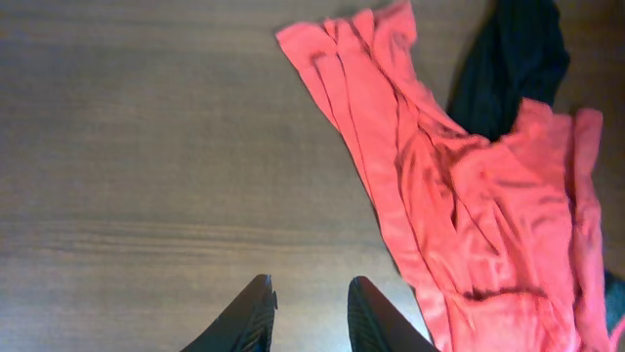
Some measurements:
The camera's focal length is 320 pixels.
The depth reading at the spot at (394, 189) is 16.0 inches.
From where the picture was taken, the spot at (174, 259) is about 14.9 inches away.
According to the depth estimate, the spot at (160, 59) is 16.9 inches from the camera.
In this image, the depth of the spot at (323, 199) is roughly 16.2 inches.
